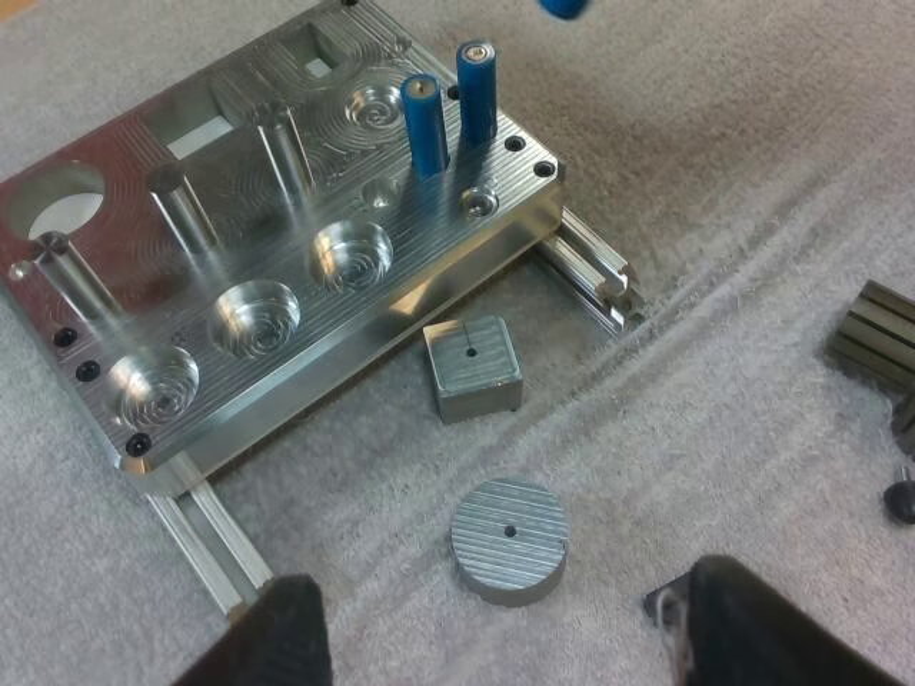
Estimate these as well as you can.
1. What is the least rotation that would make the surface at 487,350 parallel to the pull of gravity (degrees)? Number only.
88
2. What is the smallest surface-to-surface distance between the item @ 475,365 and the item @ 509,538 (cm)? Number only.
4.3
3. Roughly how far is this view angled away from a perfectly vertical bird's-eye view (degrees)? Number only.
30
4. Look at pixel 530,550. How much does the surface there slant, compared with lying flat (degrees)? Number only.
1
